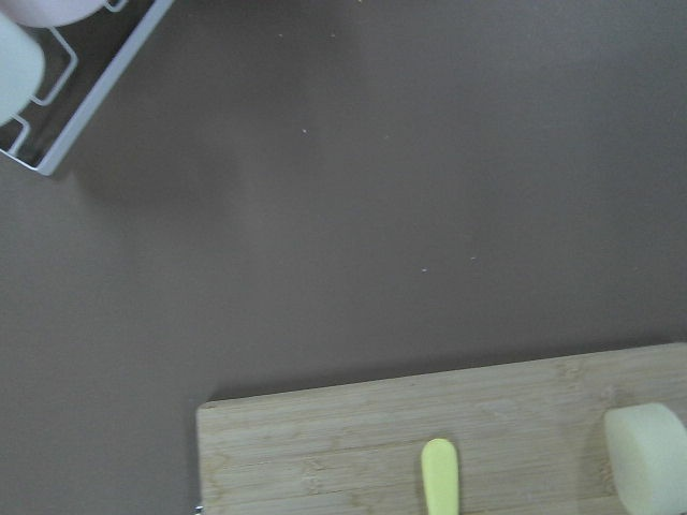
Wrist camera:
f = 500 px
Q: What is the depth value of the rectangular wooden cutting board @ (321, 451) in metres? Answer in a sentence.
A: It's about 0.32 m away.
Q: Could you estimate how far point (340, 285) is from the camera in metres? Tell me briefly.
A: Looks like 0.35 m.
Q: What is the depth value of the pale cream rounded bun @ (649, 457) in metres? Tell me briefly.
A: About 0.32 m.
Q: Does the gap between the lens and point (509, 327) exceed 0.2 m?
A: Yes.
Q: distance camera point (178, 435)
(Unit: metres) Answer in a sentence.
A: Its depth is about 0.34 m.
Q: How far does point (568, 227) lie from the point of view of this shot in metres? Answer in a sentence.
A: Its depth is about 0.35 m.
